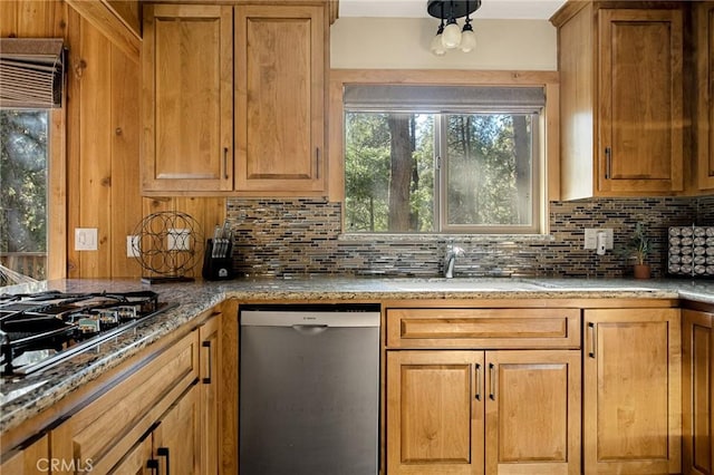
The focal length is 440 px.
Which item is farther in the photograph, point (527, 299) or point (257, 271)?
point (257, 271)

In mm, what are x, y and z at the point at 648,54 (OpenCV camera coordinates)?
(1414, -889, 2127)

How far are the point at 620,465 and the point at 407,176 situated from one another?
1.68 m

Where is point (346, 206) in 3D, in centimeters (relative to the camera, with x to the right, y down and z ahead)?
(-6, -17, 248)

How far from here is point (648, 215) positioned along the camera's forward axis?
96.5 inches

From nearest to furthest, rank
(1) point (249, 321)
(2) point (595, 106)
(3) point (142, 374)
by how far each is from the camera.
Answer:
(3) point (142, 374) < (1) point (249, 321) < (2) point (595, 106)

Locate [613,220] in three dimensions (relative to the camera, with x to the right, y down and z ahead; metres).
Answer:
(1.43, -0.10, 2.45)

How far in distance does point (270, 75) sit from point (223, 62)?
22 cm

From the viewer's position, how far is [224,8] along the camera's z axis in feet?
6.66

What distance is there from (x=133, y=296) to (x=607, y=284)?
6.56ft

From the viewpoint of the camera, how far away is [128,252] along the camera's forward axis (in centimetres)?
233

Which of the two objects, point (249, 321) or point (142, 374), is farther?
point (249, 321)

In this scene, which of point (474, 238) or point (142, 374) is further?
point (474, 238)

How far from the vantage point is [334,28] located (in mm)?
2387

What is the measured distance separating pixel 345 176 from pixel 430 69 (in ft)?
2.44

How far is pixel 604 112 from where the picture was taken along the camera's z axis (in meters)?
2.11

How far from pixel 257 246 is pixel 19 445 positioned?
1763 millimetres

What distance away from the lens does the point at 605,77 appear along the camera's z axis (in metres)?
2.11

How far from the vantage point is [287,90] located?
6.72 feet

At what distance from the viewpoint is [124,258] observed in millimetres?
2330

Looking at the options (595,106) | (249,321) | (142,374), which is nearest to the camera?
(142,374)

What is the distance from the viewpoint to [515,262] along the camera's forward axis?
96.0 inches

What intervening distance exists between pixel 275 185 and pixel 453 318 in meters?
1.00
